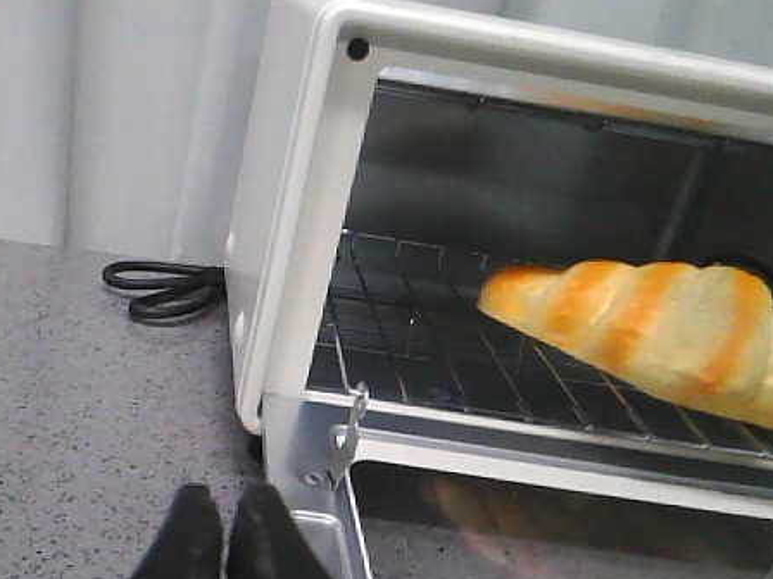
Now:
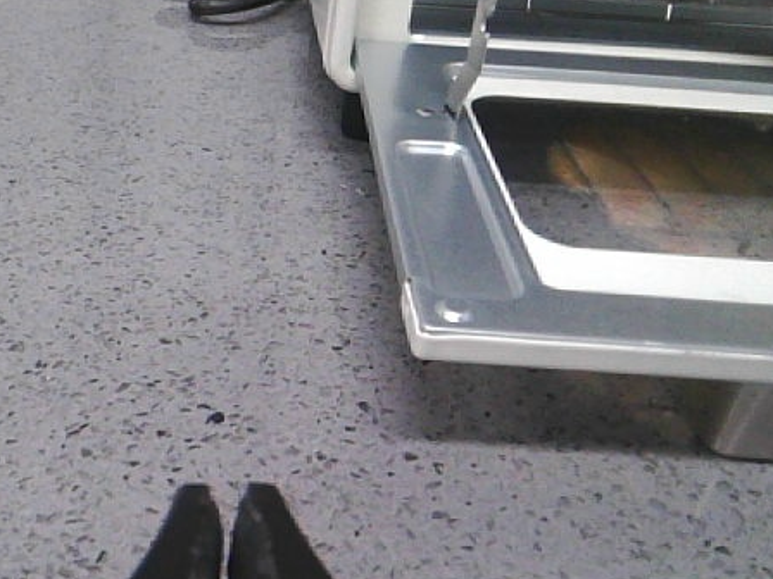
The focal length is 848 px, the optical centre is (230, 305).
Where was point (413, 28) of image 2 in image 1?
[308, 386]
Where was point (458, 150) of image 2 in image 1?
[334, 522]
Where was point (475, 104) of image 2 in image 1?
[353, 468]
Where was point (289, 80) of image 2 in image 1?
[209, 392]
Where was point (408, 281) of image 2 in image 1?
out of view
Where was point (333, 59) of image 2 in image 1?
[245, 404]
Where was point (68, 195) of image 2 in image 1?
[9, 515]
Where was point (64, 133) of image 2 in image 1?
[11, 444]
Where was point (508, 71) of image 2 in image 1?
[381, 436]
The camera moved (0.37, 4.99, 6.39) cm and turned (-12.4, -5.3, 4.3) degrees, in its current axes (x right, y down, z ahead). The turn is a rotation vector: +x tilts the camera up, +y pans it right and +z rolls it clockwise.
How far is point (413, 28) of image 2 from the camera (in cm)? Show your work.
In image 1: (308, 386)
Lens distortion: small
Corrected for the turn = (308, 386) rotated by (12.4, 5.3, -4.3) degrees = (388, 192)
Shift in y = 192 - 28 = 164 px
Pixels from centre = 192 - 305 = -113 px
Depth = (focal length · move down - pixels from centre · move ahead) / shift = (848 · 4.99 - (-113) · 6.39) / 164 = (4231.52 - (-722.07)) / 164 = 4953.59 / 164 = 30.2 cm
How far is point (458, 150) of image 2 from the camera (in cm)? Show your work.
In image 1: (334, 522)
Lens distortion: small
Corrected for the turn = (334, 522) rotated by (12.4, 5.3, -4.3) degrees = (420, 325)
Shift in y = 325 - 150 = 175 px
Pixels from centre = 325 - 305 = 20 px
Depth = (focal length · move down - pixels from centre · move ahead) / shift = (848 · 4.99 - 20 · 6.39) / 175 = (4231.52 - 127.8) / 175 = 4103.72 / 175 = 23.4 cm
